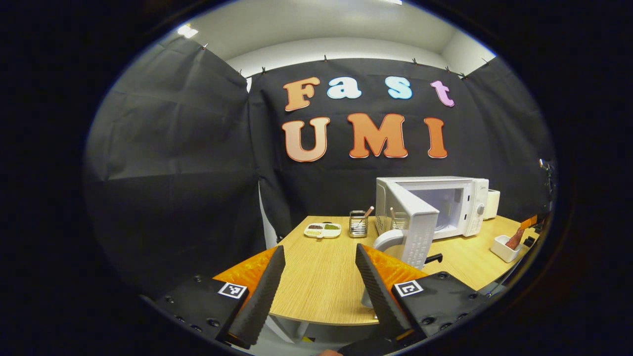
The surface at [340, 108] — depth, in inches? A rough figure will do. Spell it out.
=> Thirty-seven inches
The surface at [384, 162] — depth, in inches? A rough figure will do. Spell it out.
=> Thirty-five inches
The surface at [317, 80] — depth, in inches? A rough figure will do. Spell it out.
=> Thirty-nine inches
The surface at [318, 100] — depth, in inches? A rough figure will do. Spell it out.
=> Thirty-eight inches
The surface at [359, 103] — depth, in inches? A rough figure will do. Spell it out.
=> Thirty-six inches
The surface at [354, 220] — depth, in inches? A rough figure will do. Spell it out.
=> Twenty-five inches
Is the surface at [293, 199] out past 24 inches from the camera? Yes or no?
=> Yes
